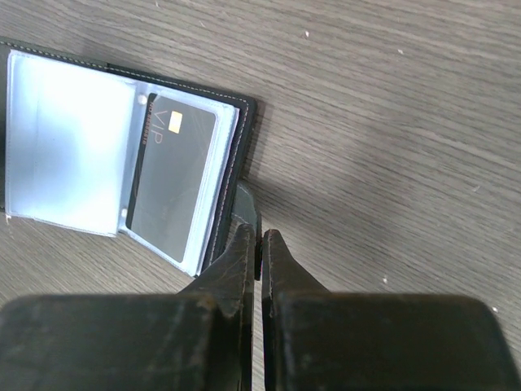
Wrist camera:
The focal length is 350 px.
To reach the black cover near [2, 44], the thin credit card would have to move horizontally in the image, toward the left.
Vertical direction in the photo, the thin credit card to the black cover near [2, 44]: up.
